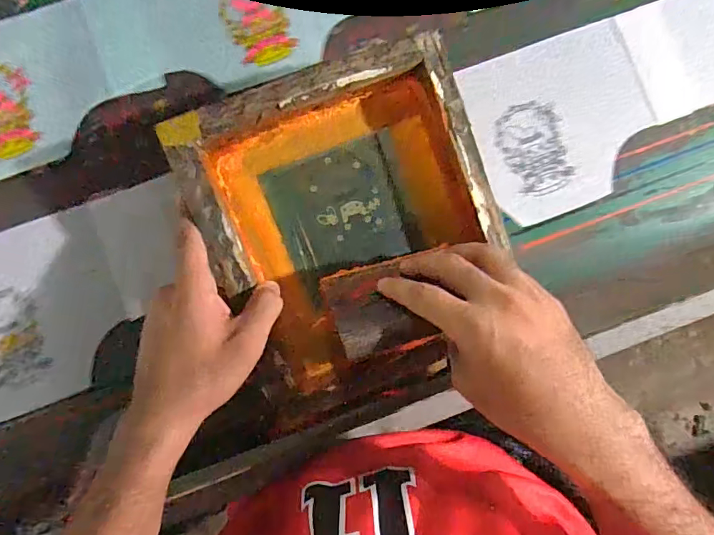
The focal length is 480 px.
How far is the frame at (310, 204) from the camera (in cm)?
39.6
